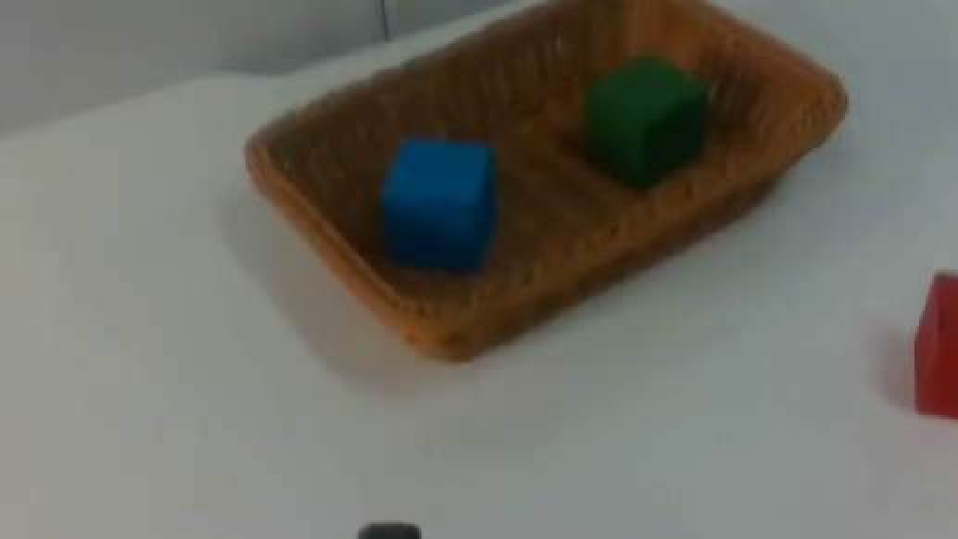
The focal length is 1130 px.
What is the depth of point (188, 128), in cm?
73.7
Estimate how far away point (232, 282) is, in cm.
62.7
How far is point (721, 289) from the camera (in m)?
0.60
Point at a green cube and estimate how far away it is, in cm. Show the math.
Location: (649, 108)
Edge pixels: (645, 58), (645, 186)
Apparent size = 186 − 58 = 128 px
Physical size ≈ 7.4 cm
Distance from the camera = focal length × physical size / apparent size = 1130 × 7.4 / 128 = 65.3 cm
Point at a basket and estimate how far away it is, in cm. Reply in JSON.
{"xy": [504, 86], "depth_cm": 69.1}
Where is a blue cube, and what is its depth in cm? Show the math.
Location: (438, 188)
Edge pixels: (439, 141), (439, 269)
Apparent size = 269 − 141 = 128 px
Physical size ≈ 6.8 cm
Distance from the camera = focal length × physical size / apparent size = 1130 × 6.8 / 128 = 60.0 cm
